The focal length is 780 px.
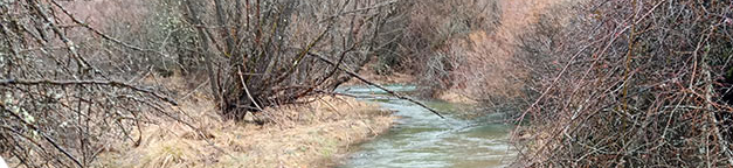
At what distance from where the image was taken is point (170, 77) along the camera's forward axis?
56.3 feet

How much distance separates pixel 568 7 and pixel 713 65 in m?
7.99

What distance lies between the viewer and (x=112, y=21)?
17886 mm

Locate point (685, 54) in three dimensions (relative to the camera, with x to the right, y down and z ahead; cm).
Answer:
(180, -17, 436)

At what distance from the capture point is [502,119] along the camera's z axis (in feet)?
44.4

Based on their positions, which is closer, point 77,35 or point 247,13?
point 77,35

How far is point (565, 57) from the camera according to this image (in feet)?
18.5

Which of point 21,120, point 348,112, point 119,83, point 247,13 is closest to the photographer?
point 119,83

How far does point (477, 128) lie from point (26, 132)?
10.4 meters

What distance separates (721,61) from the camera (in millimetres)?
4365

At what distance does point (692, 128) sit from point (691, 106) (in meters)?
0.19

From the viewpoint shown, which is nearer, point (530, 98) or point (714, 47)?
point (714, 47)

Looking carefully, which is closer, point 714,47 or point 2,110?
point 2,110

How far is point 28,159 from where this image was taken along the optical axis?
3062mm

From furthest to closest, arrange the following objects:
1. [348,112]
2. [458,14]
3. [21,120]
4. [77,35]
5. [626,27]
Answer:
[458,14], [348,112], [77,35], [626,27], [21,120]

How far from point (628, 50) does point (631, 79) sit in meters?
0.18

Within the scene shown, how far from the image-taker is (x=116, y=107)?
3410mm

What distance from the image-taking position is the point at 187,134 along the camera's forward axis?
10.3 metres

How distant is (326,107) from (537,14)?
415cm

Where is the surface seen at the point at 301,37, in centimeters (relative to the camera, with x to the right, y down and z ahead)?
(-105, -74, 1252)

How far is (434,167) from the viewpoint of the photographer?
376 inches

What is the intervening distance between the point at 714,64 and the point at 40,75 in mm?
3537

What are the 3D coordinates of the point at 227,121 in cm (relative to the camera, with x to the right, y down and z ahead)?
(-218, 60, 1221)
